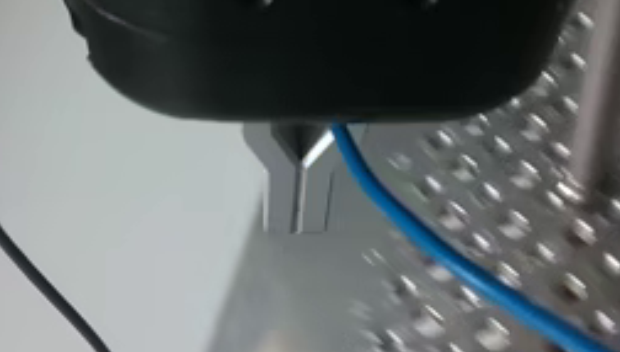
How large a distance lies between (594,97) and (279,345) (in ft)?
0.41

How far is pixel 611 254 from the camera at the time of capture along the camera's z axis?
0.25m

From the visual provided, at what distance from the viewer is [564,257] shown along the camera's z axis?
0.828 ft

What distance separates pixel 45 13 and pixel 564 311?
0.971ft

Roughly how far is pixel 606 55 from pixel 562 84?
88mm

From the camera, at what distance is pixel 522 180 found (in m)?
0.27

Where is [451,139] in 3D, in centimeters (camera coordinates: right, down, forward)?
(5.2, -1.4, 28.3)

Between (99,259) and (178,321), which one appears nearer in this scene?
(178,321)

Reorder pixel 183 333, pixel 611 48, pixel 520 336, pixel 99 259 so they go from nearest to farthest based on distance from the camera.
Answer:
pixel 611 48
pixel 520 336
pixel 183 333
pixel 99 259

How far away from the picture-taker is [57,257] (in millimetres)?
306

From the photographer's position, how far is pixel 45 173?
33.1 centimetres

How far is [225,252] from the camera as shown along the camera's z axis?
0.936 feet

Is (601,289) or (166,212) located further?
(166,212)

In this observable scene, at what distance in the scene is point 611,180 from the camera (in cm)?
26.2

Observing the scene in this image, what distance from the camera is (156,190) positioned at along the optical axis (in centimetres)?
31.0

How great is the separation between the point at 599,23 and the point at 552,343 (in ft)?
0.33

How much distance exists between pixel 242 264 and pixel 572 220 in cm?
11.4

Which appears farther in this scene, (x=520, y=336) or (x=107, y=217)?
(x=107, y=217)

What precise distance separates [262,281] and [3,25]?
0.23 metres

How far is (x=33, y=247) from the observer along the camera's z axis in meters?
0.31

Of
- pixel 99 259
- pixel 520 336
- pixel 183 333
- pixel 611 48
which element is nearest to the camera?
pixel 611 48

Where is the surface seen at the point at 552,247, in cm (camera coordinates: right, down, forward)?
(7.9, 2.3, 25.5)

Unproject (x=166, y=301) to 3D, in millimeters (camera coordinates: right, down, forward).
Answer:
(-55, 48, 282)
